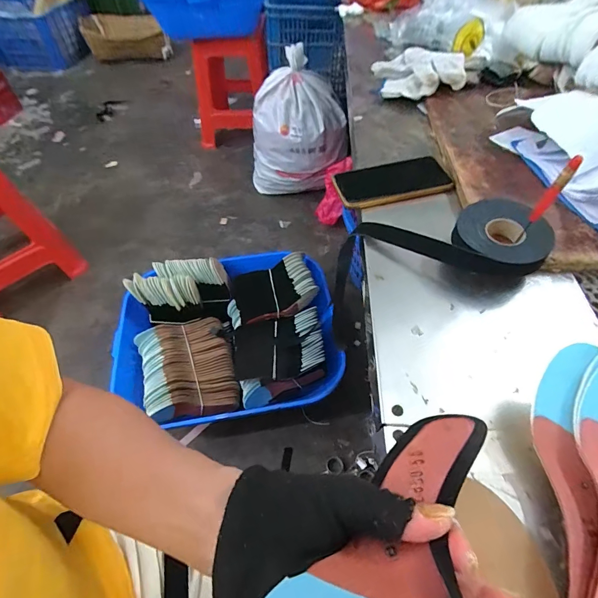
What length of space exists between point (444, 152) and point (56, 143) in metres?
2.126

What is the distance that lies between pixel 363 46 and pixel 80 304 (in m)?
1.239

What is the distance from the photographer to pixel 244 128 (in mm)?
1846

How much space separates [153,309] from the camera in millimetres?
1051

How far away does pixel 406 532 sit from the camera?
0.179 metres

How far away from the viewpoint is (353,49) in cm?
84.6

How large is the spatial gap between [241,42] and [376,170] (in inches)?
54.50

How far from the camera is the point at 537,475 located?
0.977ft

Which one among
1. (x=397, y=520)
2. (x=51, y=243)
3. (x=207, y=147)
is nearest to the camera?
(x=397, y=520)

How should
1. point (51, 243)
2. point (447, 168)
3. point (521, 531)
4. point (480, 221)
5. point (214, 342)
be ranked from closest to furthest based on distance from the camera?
point (521, 531)
point (480, 221)
point (447, 168)
point (214, 342)
point (51, 243)

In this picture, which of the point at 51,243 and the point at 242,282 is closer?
the point at 242,282

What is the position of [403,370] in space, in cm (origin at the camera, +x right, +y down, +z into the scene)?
(10.2, 7.0, 35.7)

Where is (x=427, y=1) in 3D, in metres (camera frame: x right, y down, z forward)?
(0.264, -0.612, 0.749)

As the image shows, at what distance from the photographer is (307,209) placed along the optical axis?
1.586 meters

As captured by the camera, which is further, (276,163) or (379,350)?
(276,163)

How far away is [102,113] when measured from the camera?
7.014 ft

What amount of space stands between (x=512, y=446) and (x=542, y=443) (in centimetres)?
3.3

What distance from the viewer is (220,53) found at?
161.2 cm

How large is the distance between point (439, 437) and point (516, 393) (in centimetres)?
13.3

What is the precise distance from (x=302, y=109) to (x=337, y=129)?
14.8 cm

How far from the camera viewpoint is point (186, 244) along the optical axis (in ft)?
4.838

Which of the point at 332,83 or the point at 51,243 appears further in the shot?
the point at 332,83

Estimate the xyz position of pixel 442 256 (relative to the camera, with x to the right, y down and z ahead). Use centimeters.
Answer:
(16.5, -4.8, 41.8)
